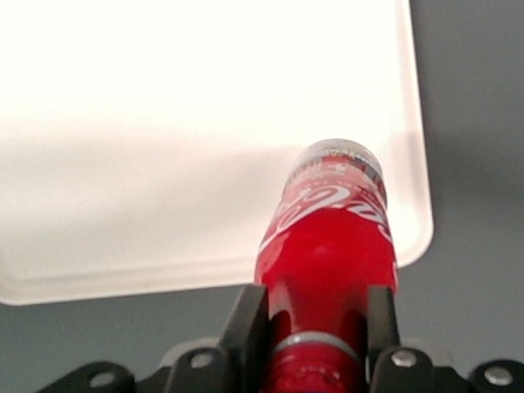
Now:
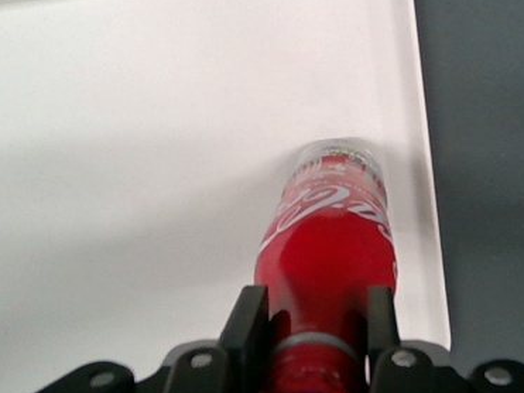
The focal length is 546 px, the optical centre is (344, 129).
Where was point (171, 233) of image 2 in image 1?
[215, 139]
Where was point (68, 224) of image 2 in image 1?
[136, 130]
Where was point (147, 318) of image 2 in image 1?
[195, 208]
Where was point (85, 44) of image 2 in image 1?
out of view
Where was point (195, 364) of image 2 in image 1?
on the gripper
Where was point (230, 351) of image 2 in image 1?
on the gripper
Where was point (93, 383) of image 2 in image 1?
on the gripper
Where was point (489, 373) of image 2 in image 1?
on the gripper
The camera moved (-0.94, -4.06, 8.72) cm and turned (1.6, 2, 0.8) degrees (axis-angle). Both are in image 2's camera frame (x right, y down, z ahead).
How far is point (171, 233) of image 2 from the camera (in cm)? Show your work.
Same point in image 1: (215, 139)
Lens distortion: small
Without the rotation = (215, 139) rotated by (-1.6, -2, -0.8) degrees = (195, 156)
Shift in y = 156 - 233 = -77 px
Pixels from centre = 156 - 129 = 27 px
Depth = (focal length × move down - pixels from centre × move ahead) / shift = (546 × (-4.06) - 27 × 8.72) / (-77) = (-2216.76 - 235.44) / (-77) = -2452.2 / (-77) = 31.8 cm
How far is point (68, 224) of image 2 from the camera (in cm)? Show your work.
Same point in image 1: (136, 130)
Lens distortion: small
Without the rotation = (136, 130) rotated by (-1.6, -2, -0.8) degrees = (114, 148)
Shift in y = 148 - 224 = -76 px
Pixels from centre = 148 - 129 = 19 px
Depth = (focal length × move down - pixels from centre × move ahead) / shift = (546 × (-4.06) - 19 × 8.72) / (-76) = (-2216.76 - 165.68) / (-76) = -2382.44 / (-76) = 31.3 cm
